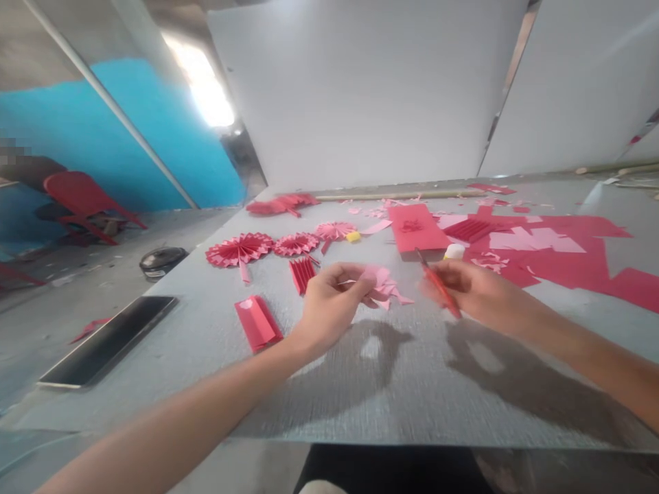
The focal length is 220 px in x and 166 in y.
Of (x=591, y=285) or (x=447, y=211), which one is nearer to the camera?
(x=591, y=285)

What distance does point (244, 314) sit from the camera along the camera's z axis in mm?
348

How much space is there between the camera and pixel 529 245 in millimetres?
406

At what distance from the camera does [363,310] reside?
333 mm

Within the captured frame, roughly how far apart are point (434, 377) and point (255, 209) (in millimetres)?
725

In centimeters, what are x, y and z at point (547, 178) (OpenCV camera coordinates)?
(79.1, -33.3, 73.4)

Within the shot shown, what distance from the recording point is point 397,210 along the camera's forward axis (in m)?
0.621

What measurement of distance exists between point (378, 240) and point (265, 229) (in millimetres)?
311

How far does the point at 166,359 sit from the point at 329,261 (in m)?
0.305

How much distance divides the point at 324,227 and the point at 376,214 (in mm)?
167

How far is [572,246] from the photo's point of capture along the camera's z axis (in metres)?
0.390

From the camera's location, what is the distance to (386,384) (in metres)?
0.237

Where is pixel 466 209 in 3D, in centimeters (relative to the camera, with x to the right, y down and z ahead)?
(38.4, -14.0, 58.4)

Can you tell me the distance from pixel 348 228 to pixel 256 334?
0.358 meters

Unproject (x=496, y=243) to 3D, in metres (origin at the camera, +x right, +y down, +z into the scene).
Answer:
(0.344, -0.009, 0.426)

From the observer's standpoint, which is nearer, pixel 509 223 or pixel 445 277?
pixel 445 277

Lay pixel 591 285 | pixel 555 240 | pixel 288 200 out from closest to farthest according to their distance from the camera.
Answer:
pixel 591 285
pixel 555 240
pixel 288 200

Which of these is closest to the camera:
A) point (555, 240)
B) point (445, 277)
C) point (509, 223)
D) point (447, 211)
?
point (445, 277)

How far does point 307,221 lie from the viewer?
63.2cm

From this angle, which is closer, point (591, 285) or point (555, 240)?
point (591, 285)

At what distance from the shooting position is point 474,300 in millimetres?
194

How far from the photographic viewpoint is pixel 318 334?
0.696ft

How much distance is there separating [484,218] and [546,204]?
8.75 inches
